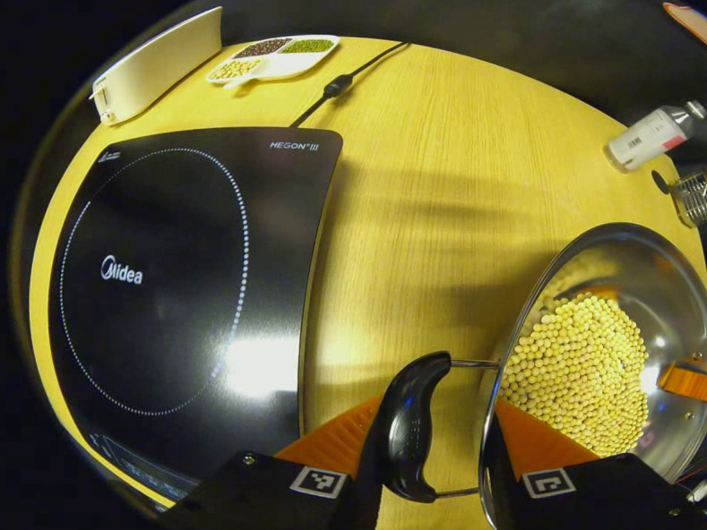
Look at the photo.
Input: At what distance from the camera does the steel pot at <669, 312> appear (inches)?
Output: 5.2 in
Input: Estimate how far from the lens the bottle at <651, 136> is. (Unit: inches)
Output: 6.3 in
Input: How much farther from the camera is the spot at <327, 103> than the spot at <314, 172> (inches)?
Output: 2.8 in
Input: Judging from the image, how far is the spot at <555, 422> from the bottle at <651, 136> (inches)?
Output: 14.8 in
